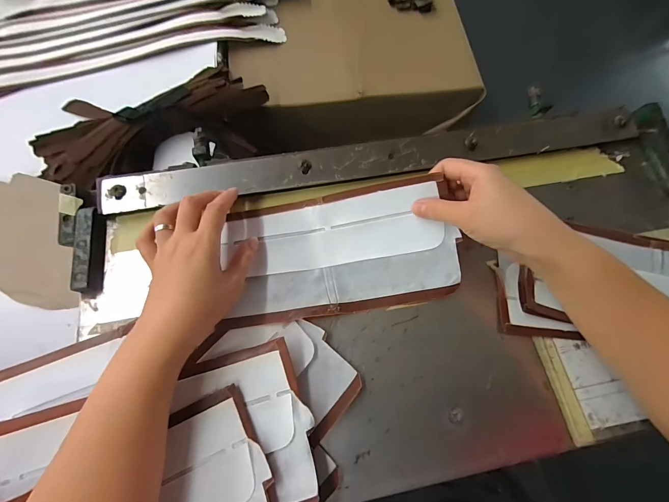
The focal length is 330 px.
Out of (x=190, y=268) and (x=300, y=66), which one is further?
(x=300, y=66)

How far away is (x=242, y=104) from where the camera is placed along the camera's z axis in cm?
51.5

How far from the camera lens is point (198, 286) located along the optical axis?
0.252 metres

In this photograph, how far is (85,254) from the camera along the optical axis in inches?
11.97

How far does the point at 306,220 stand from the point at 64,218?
0.230 meters

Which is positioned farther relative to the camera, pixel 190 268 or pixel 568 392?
pixel 568 392

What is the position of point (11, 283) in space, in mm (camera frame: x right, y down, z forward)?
(-433, 43, 441)

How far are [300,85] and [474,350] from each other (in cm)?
49.9

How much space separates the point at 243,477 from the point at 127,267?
0.219 meters

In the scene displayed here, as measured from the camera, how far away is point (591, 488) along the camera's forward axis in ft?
1.741

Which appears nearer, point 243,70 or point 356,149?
point 356,149

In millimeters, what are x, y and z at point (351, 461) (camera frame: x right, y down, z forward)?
(14, 170, 266)

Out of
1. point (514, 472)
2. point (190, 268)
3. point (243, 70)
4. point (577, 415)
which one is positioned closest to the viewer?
point (190, 268)

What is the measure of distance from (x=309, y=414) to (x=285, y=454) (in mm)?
33

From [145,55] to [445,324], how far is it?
637 mm

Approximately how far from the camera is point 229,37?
0.576 metres

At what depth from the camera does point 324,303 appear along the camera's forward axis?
0.985ft

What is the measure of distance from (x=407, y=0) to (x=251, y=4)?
29.5 centimetres

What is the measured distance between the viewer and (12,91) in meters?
0.529

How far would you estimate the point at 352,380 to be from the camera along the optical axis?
0.280 m

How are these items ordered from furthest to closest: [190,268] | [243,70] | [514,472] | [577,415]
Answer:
[243,70], [514,472], [577,415], [190,268]

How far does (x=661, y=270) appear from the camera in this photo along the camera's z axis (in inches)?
12.76

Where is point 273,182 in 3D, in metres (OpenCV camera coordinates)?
(-0.062, -0.070, 0.333)
